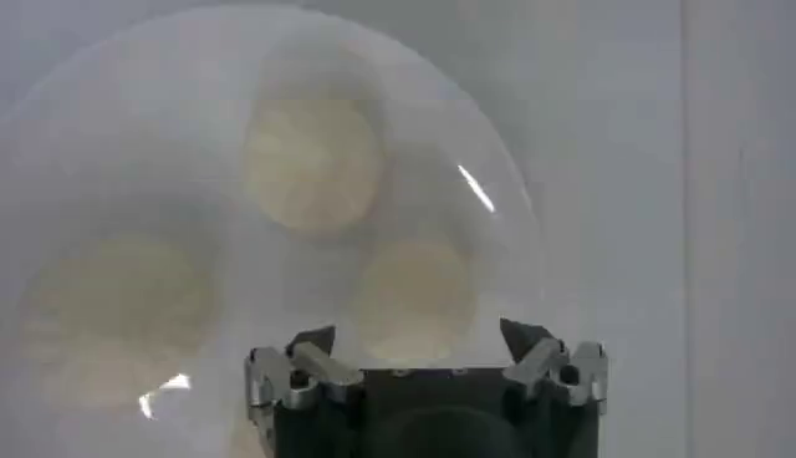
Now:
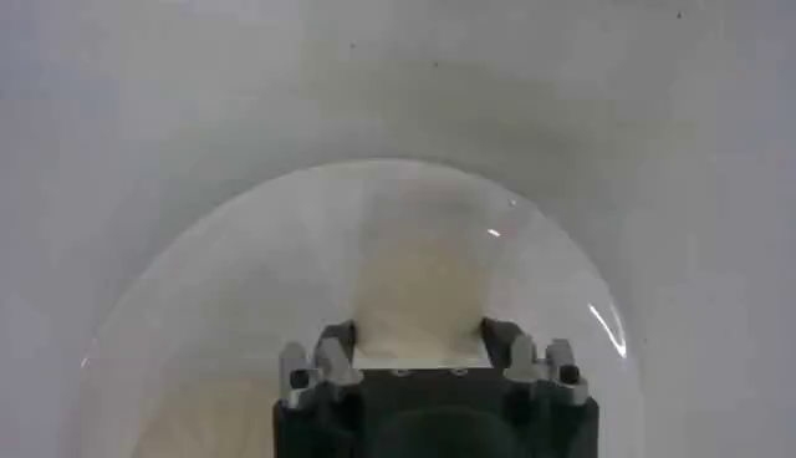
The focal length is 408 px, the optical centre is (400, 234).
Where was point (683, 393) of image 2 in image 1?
[576, 233]
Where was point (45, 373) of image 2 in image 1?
out of view
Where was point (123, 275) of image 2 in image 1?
out of view
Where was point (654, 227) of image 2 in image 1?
[531, 81]
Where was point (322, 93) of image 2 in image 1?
out of view
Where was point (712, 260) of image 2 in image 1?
[586, 111]
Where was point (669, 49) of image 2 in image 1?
out of view
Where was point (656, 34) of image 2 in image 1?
out of view
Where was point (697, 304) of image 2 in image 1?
[578, 151]
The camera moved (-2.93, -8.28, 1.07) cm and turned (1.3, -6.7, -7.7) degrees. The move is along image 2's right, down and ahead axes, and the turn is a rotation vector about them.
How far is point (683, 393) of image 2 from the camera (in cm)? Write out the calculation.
In image 1: (576, 233)
Lens distortion: small
Corrected for the turn = (576, 233) rotated by (-1.3, 6.7, 7.7) degrees = (634, 271)
Shift in y = 271 - 393 = -122 px
Pixels from centre = 271 - 234 = 37 px
Depth = (focal length × move down - pixels from centre × move ahead) / shift = (408 × (-8.28) - 37 × 1.07) / (-122) = (-3378.24 - 39.59) / (-122) = -3417.83 / (-122) = 28.0 cm
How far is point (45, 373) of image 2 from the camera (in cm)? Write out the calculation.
In image 1: out of view, so can't triangulate
Depth ≈ 19.7 cm
